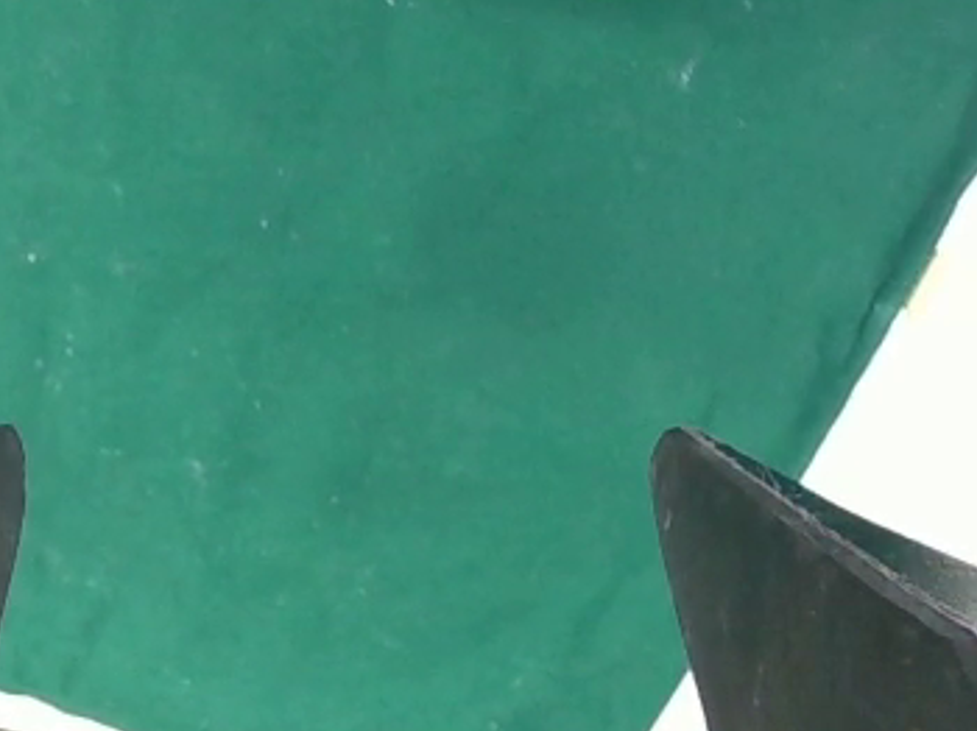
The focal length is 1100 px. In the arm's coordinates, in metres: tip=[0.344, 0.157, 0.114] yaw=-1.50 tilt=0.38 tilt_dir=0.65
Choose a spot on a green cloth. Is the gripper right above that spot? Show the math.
Green cloth: pixel (344, 76)
Going straight down, the gripper lands at: (439, 153)
Error right in the image ≈ -0.020 m
Error up in the image ≈ 0.015 m
Image right, in the arm's axes = (cos(yaw), sin(yaw)) = (cos(-1.50), sin(-1.50)) = (0.071, -0.997)
Image up, in the arm's axes = (-sin(yaw), cos(yaw)) = (0.997, 0.071)
Move = error right × image right + error up × image up = -0.020 × (0.071, -0.997) + 0.015 × (0.997, 0.071) = (0.014, 0.021) m
Goal = tip + move = (0.344, 0.157) + (0.014, 0.021) = (0.358, 0.178) m
Length of the move = √(0.014² + 0.021²) = 0.025 m
Lined up (within 0.02 m)? 0.025 ≥ 0.02, so no
